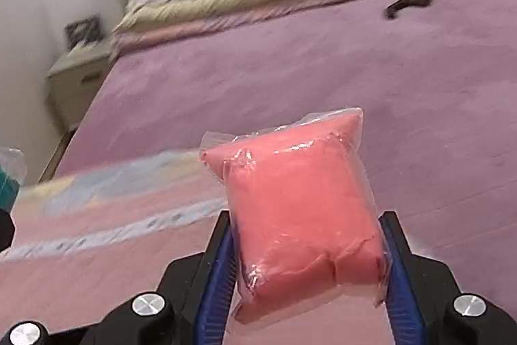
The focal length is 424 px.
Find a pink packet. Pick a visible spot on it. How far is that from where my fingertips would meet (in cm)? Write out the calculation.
Where the fingertips would meet: at (314, 240), depth ≈ 12.9 cm
Pink packet: at (304, 220), depth ≈ 11.4 cm
Forward = object depth − fingertip depth = 11.4 − 12.9 = -1.5 cm
Right of the fingertips ≈ -0.3 cm
Down from the fingertips ≈ -1.0 cm
Straight-line distance = √(forward² + right² + down²) = √((-1.5)² + (-0.3)² + (-1.0)²) = 1.8 cm
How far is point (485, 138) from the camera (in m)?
0.666
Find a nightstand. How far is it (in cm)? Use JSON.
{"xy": [75, 84], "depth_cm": 188.7}
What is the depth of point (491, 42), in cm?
100.9
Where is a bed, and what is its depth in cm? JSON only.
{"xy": [483, 91], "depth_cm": 80.0}
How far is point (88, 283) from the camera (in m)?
0.268
